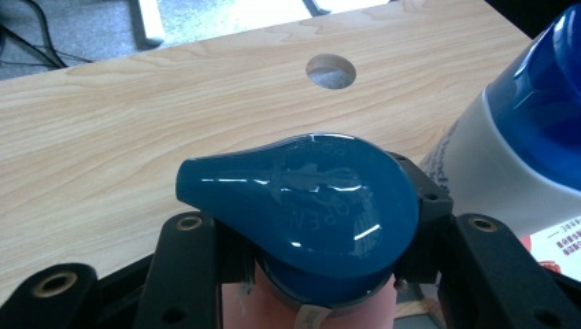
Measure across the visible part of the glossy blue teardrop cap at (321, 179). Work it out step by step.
True size ≈ 3.9 cm
Edge pixels: (260, 248), (357, 139)
Apparent size = √((357 - 260)² + (248 - 139)²) = 146 px
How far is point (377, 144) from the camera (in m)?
0.25
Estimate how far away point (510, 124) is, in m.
0.08
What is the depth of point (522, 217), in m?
0.08
